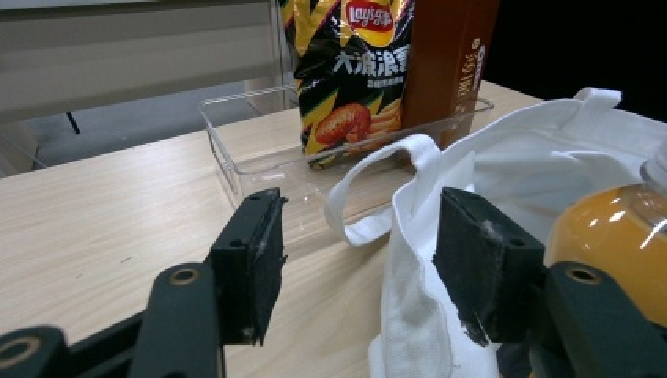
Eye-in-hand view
**Question:** How far apart are the point at (55,218) and the point at (304,106) in real space, point to point?
A. 10 inches
B. 16 inches
**Answer:** A

**Question:** distance from the point at (601,309) to the point at (383,76)?
A. 5 inches
B. 1 inch
C. 11 inches
D. 2 inches
**Answer:** C

**Question:** What's the camera's distance to the point at (501,293)?
A. 1 inch
B. 3 inches
**Answer:** B

**Question:** Is the point at (601,309) less than 1.1 inches away from where the picture was taken?
A. No
B. Yes
**Answer:** A

**Question:** From where this photo was taken, how far away is the point at (55,218)?
A. 3 inches
B. 23 inches
C. 7 inches
D. 12 inches
**Answer:** D

**Question:** What distance is the point at (79,49) from the camera at?
A. 46 inches
B. 26 inches
**Answer:** A

